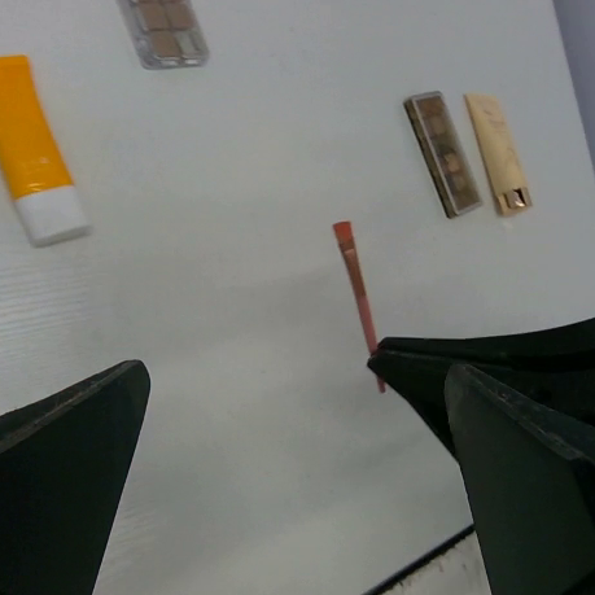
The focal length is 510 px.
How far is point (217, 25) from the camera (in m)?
0.400
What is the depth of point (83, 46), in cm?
34.0
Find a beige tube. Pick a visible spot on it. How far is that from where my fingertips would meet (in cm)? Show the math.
Where the fingertips would meet: at (296, 371), depth ≈ 14.9 cm
Beige tube: at (499, 151), depth ≈ 55.2 cm
Ahead = object depth − fingertip depth = 55.2 − 14.9 = 40.3 cm
Right of the fingertips ≈ 20.8 cm
Down from the fingertips ≈ -19.5 cm
Straight-line distance = √(ahead² + right² + down²) = √(40.3² + 20.8² + (-19.5)²) = 49.4 cm
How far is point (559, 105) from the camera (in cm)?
68.1
